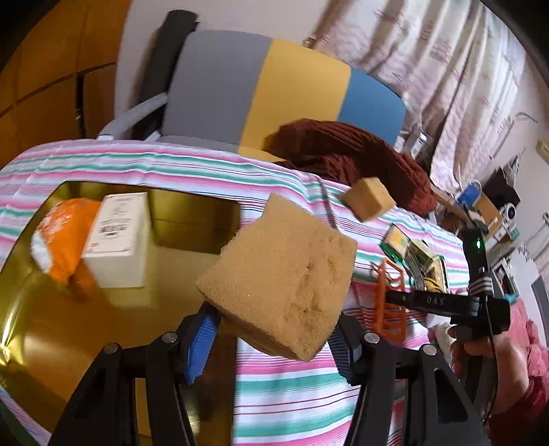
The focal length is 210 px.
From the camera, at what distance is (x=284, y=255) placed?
104 mm

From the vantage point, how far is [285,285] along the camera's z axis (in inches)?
3.73

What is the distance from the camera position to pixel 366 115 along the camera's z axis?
0.80 metres

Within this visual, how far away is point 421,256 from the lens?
0.36m

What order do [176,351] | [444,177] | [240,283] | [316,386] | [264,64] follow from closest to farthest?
[176,351] < [240,283] < [316,386] < [264,64] < [444,177]

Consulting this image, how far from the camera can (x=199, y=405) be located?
0.429 feet

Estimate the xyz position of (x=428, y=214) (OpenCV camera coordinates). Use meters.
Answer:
(0.643, -0.099, 0.684)

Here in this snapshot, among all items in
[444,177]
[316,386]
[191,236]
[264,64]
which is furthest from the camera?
[444,177]

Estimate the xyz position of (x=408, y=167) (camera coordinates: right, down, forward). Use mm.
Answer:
(446, -233, 554)

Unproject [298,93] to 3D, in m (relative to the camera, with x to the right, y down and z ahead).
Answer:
(0.117, -0.616, 0.733)

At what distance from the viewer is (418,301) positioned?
18.4 centimetres

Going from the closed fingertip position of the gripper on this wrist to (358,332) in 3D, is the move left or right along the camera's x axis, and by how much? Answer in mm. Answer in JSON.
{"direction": "right", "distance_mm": 38}

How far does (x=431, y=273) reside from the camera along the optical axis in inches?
13.88

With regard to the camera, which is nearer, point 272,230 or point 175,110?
point 272,230

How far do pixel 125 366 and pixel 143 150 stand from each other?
16.45 inches

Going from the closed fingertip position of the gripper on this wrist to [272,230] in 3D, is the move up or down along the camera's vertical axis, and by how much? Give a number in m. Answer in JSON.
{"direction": "up", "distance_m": 0.039}

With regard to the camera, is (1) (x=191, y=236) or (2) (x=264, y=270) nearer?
(2) (x=264, y=270)

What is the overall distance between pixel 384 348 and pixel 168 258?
22.9cm

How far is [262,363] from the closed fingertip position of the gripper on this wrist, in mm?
94

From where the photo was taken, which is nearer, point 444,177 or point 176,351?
point 176,351

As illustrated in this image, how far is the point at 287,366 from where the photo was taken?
0.18 metres

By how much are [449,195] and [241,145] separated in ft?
4.58

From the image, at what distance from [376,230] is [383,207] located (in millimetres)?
58

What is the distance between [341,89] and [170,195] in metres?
0.91

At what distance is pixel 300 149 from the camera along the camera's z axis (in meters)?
0.79

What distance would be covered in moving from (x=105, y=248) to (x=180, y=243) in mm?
120

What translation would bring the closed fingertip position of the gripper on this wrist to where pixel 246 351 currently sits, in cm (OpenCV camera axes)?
(-2.3, 7.2, 4.9)
